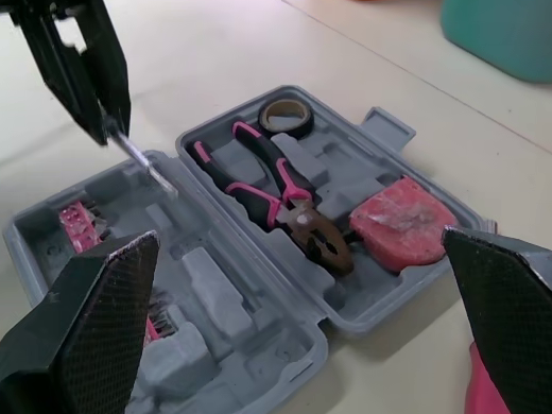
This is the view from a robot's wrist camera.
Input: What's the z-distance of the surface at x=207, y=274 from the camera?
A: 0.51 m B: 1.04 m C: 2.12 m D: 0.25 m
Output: D
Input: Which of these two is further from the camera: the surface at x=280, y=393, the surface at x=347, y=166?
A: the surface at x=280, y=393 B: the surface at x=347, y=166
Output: B
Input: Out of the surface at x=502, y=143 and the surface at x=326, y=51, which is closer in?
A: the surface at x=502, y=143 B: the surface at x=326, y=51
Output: A
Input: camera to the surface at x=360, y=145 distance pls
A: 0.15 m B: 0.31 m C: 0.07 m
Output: B
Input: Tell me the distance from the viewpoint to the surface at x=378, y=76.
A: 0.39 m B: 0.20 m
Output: A
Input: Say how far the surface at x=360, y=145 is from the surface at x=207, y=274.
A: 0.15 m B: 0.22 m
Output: A
